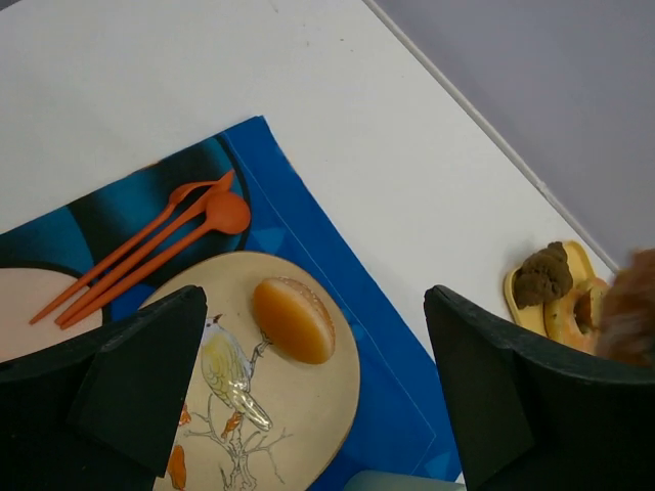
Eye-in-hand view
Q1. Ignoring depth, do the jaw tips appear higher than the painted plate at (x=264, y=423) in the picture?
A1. yes

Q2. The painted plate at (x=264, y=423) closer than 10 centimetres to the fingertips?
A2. no

